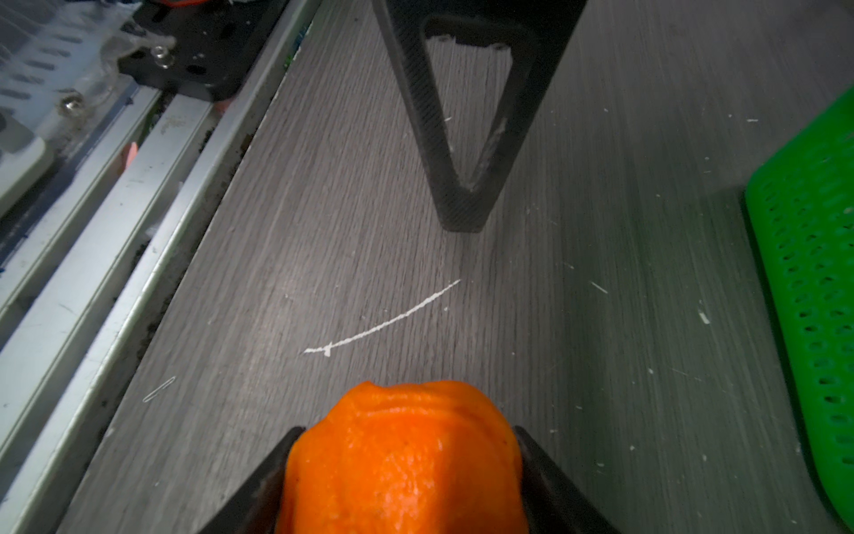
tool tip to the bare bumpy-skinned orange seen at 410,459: 3.0cm.
